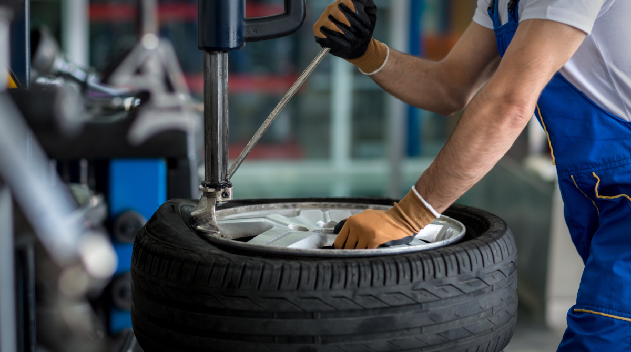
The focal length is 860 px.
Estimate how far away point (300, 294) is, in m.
1.234
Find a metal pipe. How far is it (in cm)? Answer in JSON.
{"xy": [215, 118], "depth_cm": 138.9}
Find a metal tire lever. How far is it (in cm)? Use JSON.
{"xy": [277, 111], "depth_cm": 153.3}
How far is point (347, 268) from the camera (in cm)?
124.6
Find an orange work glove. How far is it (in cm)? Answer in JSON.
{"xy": [387, 224], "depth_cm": 145.3}
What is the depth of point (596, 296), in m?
1.629
